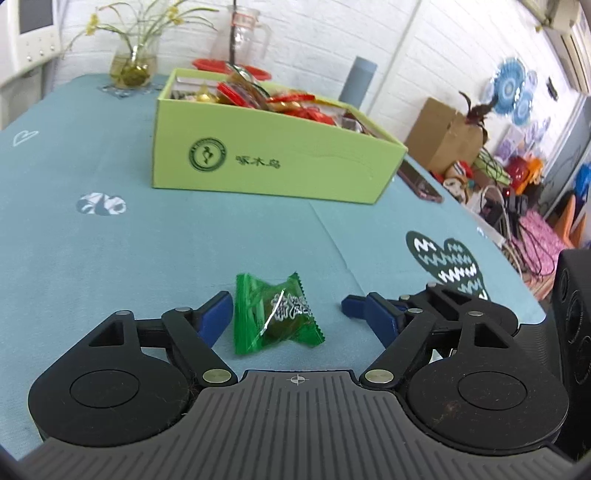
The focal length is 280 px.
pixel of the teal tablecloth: (x=110, y=258)
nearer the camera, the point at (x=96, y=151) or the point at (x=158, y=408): The point at (x=158, y=408).
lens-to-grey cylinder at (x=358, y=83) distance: 594 mm.
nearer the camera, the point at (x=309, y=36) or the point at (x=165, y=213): The point at (x=165, y=213).
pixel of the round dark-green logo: (x=208, y=154)
